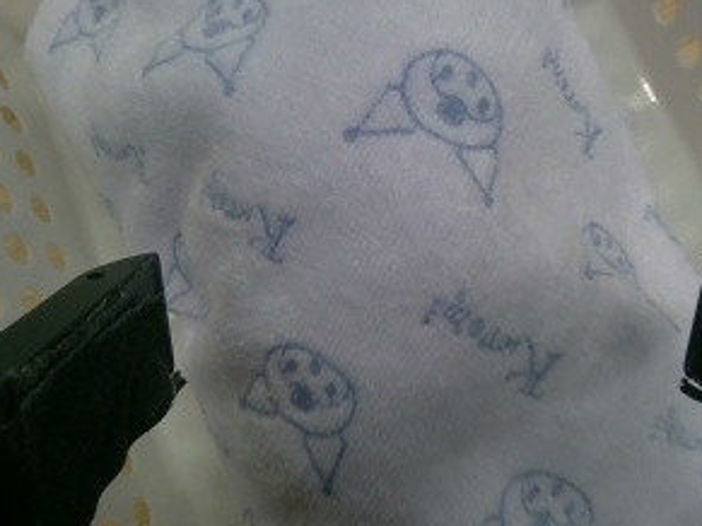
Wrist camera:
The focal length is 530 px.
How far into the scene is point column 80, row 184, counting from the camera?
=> 17.5cm
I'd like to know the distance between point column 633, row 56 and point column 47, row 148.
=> 19.4cm
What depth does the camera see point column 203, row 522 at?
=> 15.7cm
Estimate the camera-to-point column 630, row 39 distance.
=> 17.0cm
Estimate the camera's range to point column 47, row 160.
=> 16.8cm
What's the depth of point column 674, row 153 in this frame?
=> 16.5cm
